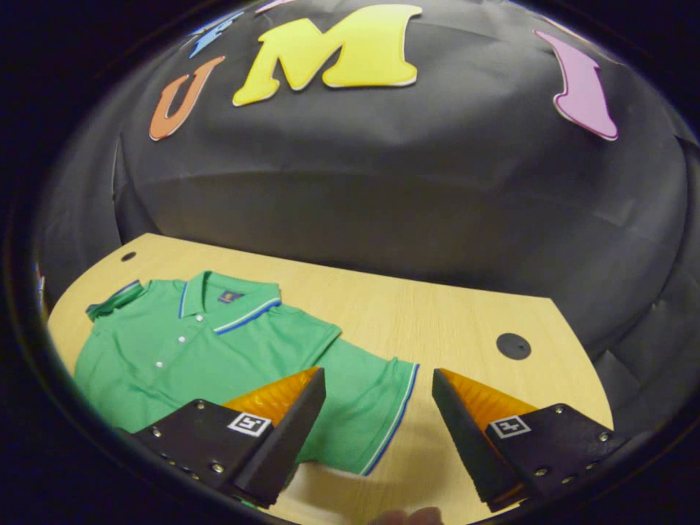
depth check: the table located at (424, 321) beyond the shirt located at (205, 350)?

Yes.

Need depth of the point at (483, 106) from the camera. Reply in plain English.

Depth: 0.22 m.

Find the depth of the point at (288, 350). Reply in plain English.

0.25 m from the camera.

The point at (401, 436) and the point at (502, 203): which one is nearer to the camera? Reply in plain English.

The point at (401, 436), by the look of it.

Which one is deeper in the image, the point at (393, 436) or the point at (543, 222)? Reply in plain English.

The point at (543, 222), I'd say.

